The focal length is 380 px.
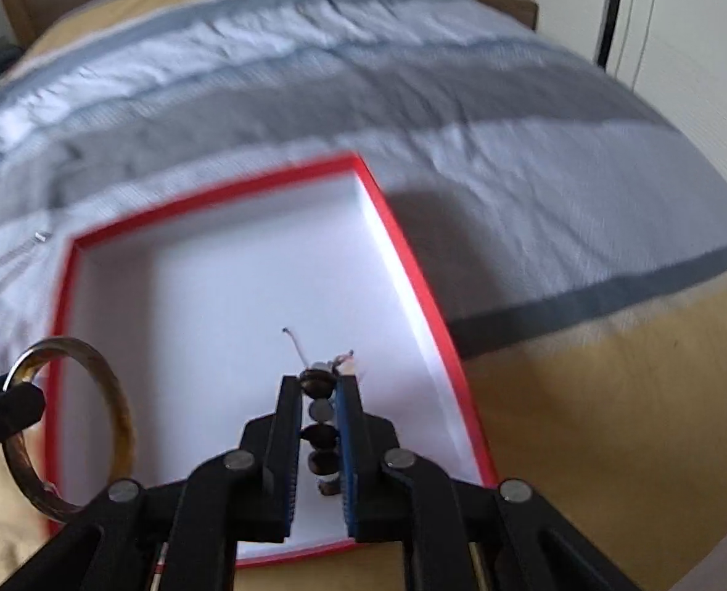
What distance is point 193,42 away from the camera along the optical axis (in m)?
0.52

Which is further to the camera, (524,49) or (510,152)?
(524,49)

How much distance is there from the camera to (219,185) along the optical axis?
0.21 metres

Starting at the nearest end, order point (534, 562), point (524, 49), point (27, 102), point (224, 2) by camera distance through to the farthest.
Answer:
point (534, 562)
point (524, 49)
point (27, 102)
point (224, 2)

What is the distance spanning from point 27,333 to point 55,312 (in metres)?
0.07

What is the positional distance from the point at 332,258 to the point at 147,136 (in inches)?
10.77

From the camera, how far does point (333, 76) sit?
37.3cm

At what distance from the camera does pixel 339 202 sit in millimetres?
245

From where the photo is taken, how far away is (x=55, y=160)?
1.052ft

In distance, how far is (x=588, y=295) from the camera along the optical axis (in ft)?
0.69

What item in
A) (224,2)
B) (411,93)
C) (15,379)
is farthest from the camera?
(224,2)

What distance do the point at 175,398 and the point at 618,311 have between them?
0.27 metres

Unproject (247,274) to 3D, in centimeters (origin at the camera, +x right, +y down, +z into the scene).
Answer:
(-7.1, -1.3, 22.6)

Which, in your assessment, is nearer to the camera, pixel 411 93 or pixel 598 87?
pixel 411 93

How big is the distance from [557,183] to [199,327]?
28.3cm

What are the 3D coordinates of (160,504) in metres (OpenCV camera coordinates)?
(-0.040, 0.043, 0.061)

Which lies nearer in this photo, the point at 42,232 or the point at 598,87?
the point at 42,232

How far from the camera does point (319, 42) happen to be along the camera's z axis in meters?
0.45

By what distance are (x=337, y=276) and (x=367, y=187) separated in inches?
2.19

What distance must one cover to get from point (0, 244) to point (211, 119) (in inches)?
10.36

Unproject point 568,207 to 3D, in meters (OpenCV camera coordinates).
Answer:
(0.158, -0.065, 0.253)

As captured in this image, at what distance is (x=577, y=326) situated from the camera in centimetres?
20.0

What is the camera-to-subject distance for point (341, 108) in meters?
0.33
